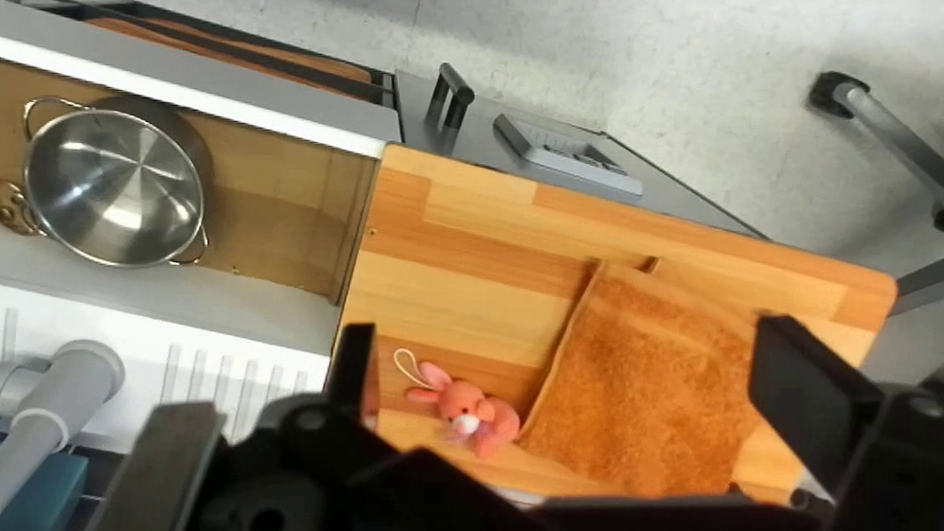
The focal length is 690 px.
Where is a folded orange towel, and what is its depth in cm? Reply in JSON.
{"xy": [655, 381], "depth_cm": 49.5}
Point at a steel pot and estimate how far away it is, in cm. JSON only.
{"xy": [115, 184], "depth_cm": 50.6}
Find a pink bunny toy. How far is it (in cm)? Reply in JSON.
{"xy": [469, 412], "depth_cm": 50.3}
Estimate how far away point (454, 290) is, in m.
0.492
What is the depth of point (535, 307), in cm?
49.8
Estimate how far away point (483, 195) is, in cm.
46.8
